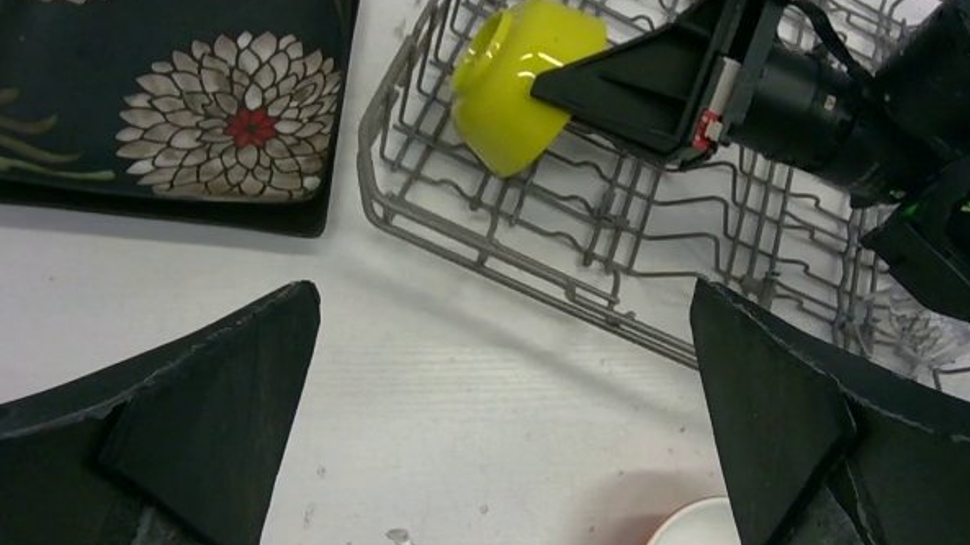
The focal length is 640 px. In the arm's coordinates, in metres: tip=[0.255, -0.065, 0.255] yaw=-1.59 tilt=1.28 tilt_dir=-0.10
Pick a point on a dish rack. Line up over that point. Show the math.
Dish rack: at (606, 236)
Spot straight below the gripper: (410, 432)
Offset right in the image ~ 0.123 m
Offset up in the image ~ 0.130 m
Image right, in the arm's axes = (cos(yaw), sin(yaw)) = (cos(-1.59), sin(-1.59)) = (-0.019, -1.000)
Image up, in the arm's axes = (-sin(yaw), cos(yaw)) = (1.000, -0.019)
Move = offset right * image right + offset up * image up = 0.123 * (-0.019, -1.000) + 0.130 * (1.000, -0.019) = (0.128, -0.125) m
Goal = tip + move = (0.255, -0.065) + (0.128, -0.125) = (0.383, -0.190) m
Distance to move = sqrt(0.128**2 + (-0.125)**2) = 0.179 m
Lined up before moving (within 0.02 m)? 0.179 >= 0.02, so no
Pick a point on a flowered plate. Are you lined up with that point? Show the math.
Flowered plate: at (175, 48)
Spot straight below the gripper: (410, 432)
Offset right in the image ~ -0.163 m
Offset up in the image ~ 0.220 m
Image right, in the arm's axes = (cos(yaw), sin(yaw)) = (cos(-1.59), sin(-1.59)) = (-0.019, -1.000)
Image up, in the arm's axes = (-sin(yaw), cos(yaw)) = (1.000, -0.019)
Move = offset right * image right + offset up * image up = -0.163 * (-0.019, -1.000) + 0.220 * (1.000, -0.019) = (0.223, 0.159) m
Goal = tip + move = (0.255, -0.065) + (0.223, 0.159) = (0.478, 0.094) m
Distance to move = sqrt(0.223**2 + 0.159**2) = 0.274 m
Lined up (within 0.02 m)? 0.274 >= 0.02, so no
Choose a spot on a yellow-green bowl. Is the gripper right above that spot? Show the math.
Yellow-green bowl: at (535, 36)
Spot straight below the gripper: (410, 432)
Offset right in the image ~ 0.042 m
Offset up in the image ~ 0.193 m
Image right, in the arm's axes = (cos(yaw), sin(yaw)) = (cos(-1.59), sin(-1.59)) = (-0.019, -1.000)
Image up, in the arm's axes = (-sin(yaw), cos(yaw)) = (1.000, -0.019)
Move = offset right * image right + offset up * image up = 0.042 * (-0.019, -1.000) + 0.193 * (1.000, -0.019) = (0.192, -0.046) m
Goal = tip + move = (0.255, -0.065) + (0.192, -0.046) = (0.447, -0.111) m
Distance to move = sqrt(0.192**2 + (-0.046)**2) = 0.197 m
Lined up (within 0.02 m)? 0.197 >= 0.02, so no
